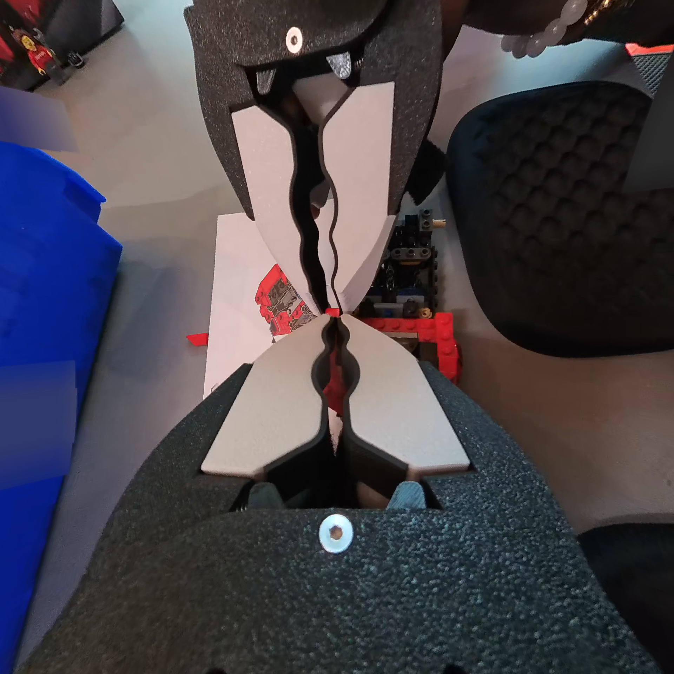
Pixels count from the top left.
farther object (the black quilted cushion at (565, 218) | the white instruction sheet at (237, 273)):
The white instruction sheet
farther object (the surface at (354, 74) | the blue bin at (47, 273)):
The blue bin at (47, 273)
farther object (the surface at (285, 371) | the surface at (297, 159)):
The surface at (297, 159)
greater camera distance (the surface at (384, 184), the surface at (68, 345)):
The surface at (68, 345)
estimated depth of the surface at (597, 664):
0.037 meters
